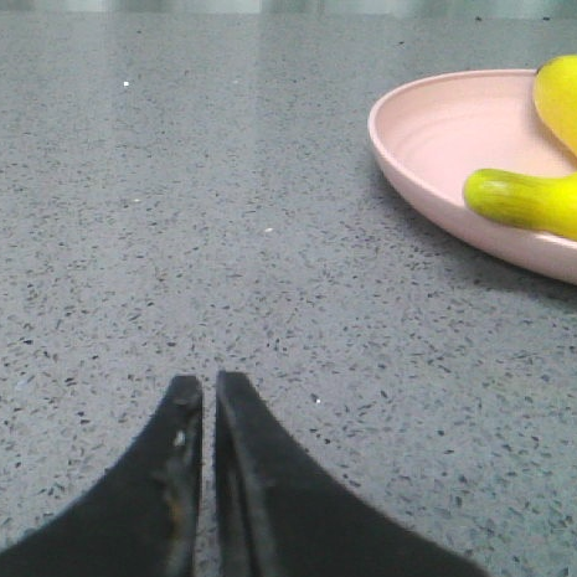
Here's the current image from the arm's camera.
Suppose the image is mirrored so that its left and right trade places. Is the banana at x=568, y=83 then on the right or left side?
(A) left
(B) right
A

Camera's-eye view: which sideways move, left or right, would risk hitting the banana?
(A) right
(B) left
A

